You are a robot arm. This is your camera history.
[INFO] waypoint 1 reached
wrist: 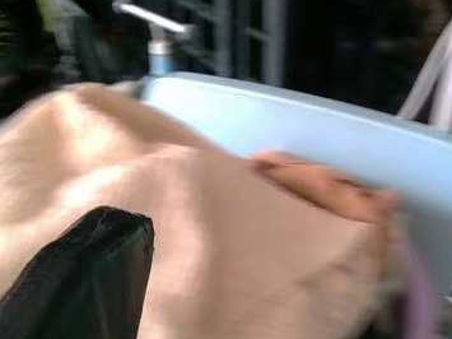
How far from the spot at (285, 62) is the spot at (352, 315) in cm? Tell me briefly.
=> ~96.6 cm
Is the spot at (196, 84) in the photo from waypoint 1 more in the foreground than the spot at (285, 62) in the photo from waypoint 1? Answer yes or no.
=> Yes
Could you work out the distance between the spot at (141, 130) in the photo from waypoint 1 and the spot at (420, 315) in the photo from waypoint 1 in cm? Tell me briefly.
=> roughly 21.4 cm
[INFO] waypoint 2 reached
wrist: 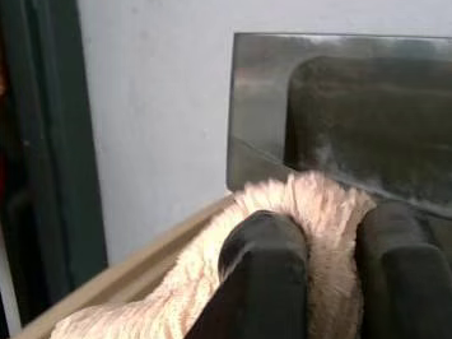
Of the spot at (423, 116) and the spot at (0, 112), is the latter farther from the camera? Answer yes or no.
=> Yes
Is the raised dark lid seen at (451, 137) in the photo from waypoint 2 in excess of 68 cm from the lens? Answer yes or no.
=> No
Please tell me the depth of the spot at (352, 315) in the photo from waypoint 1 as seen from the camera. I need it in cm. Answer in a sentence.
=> The depth is 29.5 cm.
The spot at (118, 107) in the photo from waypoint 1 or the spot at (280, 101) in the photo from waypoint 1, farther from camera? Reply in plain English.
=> The spot at (280, 101) in the photo from waypoint 1, by depth.
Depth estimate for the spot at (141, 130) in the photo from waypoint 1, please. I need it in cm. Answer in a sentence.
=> Its depth is about 32.0 cm.
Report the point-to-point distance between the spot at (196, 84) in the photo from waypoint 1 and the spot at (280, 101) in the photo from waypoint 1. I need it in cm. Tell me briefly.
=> Looks like 9.6 cm.
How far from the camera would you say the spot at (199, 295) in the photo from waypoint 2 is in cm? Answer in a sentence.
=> It's about 9.8 cm away.
